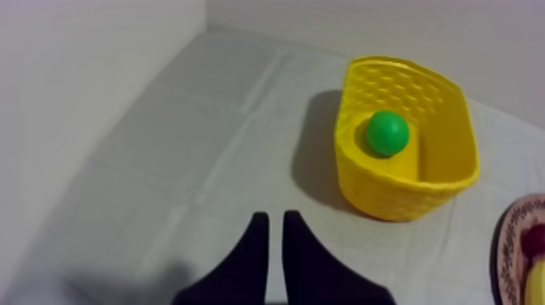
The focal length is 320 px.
Question: Depth to the basket seen at (405, 199), please.
Answer: 13.1 inches

Question: Would the pear seen at (387, 134) be more than 9 inches from the camera in this shot?
Answer: yes

Question: What is the depth value of pixel (100, 144)?
Answer: 18.2 inches

Question: Is pixel (166, 100) or is pixel (212, 20) the farther one from the camera?
Answer: pixel (212, 20)

